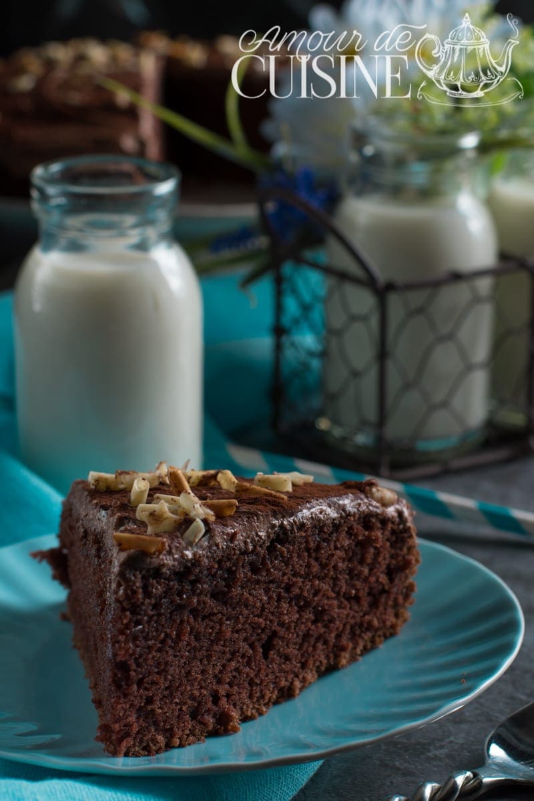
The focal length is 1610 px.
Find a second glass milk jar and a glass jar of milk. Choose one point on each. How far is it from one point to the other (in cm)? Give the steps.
Second glass milk jar: at (422, 320), depth ≈ 54.8 cm
Glass jar of milk: at (105, 324), depth ≈ 50.0 cm
Gap in the image plane ≈ 10.3 cm
Depth gap = 54.8 - 50.0 = 4.8 cm
Total distance = √(gap in the image plane² + depth gap²) = √(10.3² + 4.8²) = 11.4 cm
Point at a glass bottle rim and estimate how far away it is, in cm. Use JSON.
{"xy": [100, 163], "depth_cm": 53.1}
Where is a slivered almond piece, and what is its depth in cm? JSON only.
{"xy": [139, 542], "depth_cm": 38.6}
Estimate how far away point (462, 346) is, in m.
0.557
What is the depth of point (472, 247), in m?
0.549
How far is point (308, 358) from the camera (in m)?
0.633
